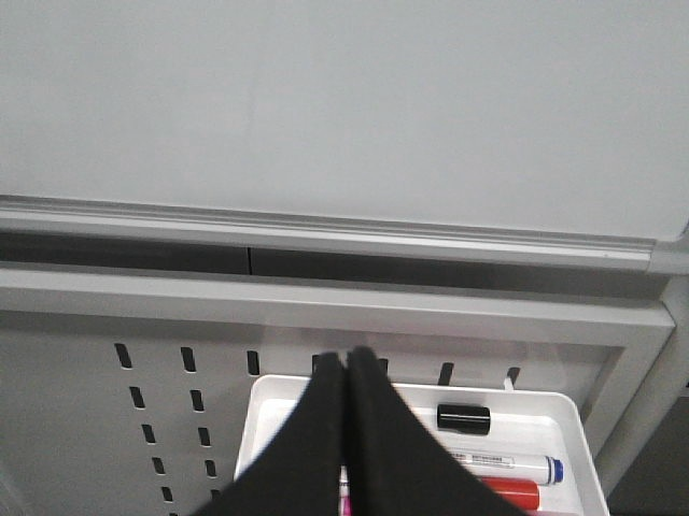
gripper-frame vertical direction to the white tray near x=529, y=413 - down
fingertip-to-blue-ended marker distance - 23.1 cm
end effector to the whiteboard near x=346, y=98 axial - 12.5 cm
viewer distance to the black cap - 33.2 cm
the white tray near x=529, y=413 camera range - 33.8 cm
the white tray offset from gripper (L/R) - 11.7 cm right
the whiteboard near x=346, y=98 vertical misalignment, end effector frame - 5.2 cm up
